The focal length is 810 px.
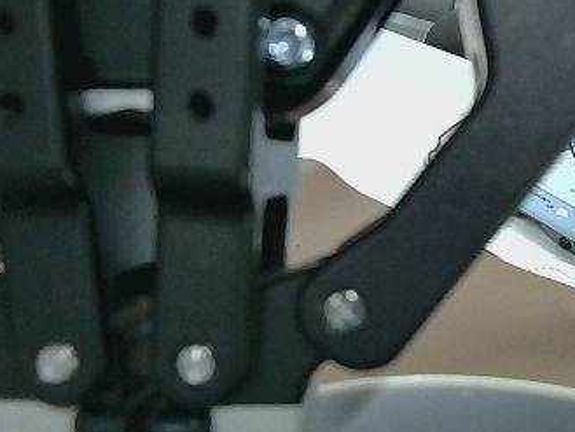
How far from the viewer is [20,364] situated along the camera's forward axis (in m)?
0.107

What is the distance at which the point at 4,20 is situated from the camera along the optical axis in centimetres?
10.1

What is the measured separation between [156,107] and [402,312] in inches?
1.51

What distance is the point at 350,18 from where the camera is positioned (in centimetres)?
9.8

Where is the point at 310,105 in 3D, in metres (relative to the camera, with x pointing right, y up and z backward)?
(0.003, 0.014, -0.105)

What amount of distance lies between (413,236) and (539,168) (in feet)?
0.057

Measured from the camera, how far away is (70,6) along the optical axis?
10.2cm

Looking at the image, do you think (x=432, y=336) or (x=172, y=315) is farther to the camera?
(x=432, y=336)

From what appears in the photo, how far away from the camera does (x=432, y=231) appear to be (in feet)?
0.321

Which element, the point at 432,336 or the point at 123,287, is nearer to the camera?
the point at 123,287

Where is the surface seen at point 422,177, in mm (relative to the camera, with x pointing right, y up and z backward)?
(17, 5, -98)

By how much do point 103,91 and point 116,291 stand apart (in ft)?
0.085

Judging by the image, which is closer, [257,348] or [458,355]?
[257,348]

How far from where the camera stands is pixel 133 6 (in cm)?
10.1

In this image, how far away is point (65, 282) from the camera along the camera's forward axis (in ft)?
0.343

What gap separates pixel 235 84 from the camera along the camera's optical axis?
0.095 metres

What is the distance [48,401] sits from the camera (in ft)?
0.350

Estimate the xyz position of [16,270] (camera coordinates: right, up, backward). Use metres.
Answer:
(-0.033, -0.007, -0.105)

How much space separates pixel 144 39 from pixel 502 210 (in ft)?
0.158

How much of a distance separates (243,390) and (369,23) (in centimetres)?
5.0

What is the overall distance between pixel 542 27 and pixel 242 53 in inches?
1.37
